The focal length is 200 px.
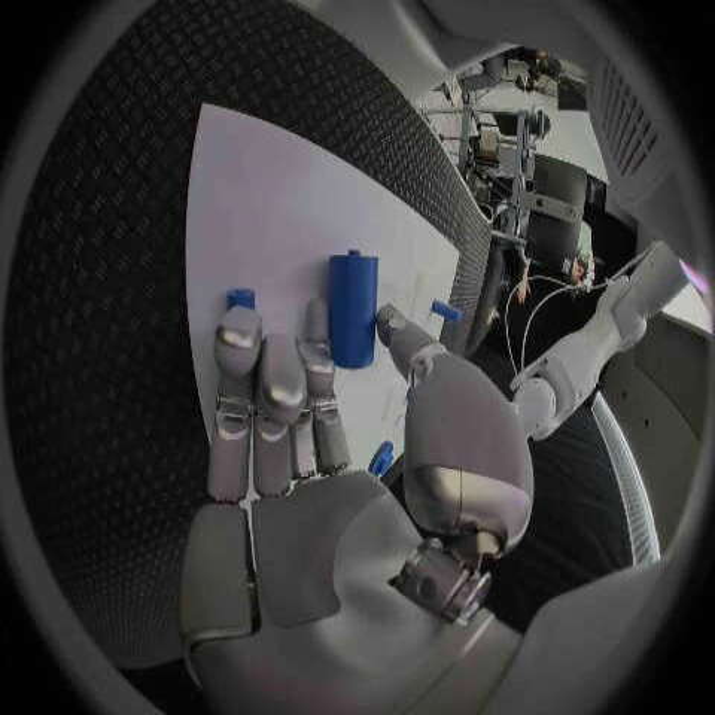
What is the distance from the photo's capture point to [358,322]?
129 millimetres

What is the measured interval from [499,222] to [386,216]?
5.637 ft

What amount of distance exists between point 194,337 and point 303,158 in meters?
0.102

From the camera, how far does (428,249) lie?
8.98 inches

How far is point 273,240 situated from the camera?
101 mm

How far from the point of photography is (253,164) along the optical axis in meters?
0.078

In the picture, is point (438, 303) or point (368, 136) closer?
point (368, 136)

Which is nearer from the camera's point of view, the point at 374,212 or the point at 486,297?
the point at 374,212

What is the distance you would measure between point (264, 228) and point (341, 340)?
74 millimetres

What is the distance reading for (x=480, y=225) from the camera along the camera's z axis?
0.394 meters

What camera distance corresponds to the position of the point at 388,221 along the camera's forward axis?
16.2 centimetres

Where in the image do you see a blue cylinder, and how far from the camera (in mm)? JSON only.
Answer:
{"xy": [353, 306], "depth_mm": 125}

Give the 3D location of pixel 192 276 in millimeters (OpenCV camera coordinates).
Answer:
(-78, -32, 77)

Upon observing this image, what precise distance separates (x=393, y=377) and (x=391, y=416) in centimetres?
6.9

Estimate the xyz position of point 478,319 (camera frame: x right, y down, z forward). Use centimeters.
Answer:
(90.1, -21.1, 125.2)

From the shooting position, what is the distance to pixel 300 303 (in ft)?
0.420

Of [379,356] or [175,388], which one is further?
[379,356]

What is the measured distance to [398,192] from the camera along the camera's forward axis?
161 millimetres
